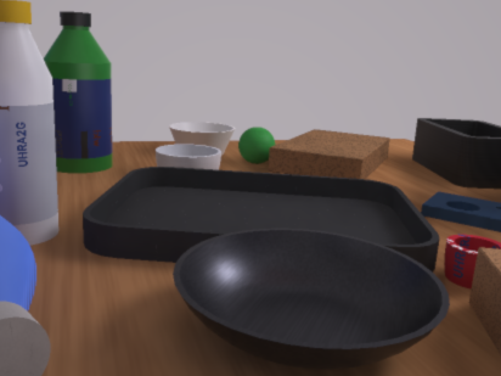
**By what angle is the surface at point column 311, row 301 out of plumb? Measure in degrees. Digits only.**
90

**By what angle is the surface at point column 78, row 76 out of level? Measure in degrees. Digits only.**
90

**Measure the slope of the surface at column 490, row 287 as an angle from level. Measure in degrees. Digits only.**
90

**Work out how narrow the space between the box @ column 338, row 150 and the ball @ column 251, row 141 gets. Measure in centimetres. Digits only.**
0.6

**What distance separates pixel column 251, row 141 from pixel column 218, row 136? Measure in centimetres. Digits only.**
5.2

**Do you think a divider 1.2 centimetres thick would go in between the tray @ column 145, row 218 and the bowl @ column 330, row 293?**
no

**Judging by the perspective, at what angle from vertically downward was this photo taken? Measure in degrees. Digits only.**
75

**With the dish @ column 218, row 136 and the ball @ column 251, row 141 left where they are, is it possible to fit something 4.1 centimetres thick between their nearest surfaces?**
no

